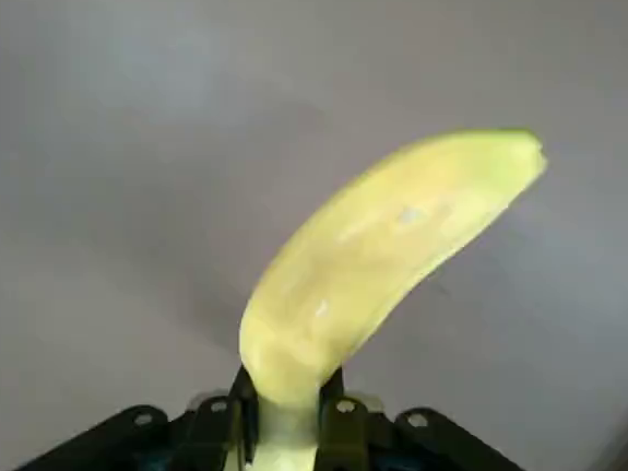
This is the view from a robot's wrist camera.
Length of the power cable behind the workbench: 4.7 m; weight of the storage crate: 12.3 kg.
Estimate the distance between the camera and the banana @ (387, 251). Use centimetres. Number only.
11.8
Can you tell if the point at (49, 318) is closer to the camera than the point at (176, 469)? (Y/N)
N.
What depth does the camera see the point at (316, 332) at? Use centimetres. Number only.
12.0
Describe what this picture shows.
A black robotic gripper holds a yellow banana with a slightly green tip in front of a plain grey background.
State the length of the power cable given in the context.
4.7 m
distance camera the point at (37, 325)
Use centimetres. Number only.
27.7
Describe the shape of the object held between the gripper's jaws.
It is long and gently curved, with a narrower end in the gripper.
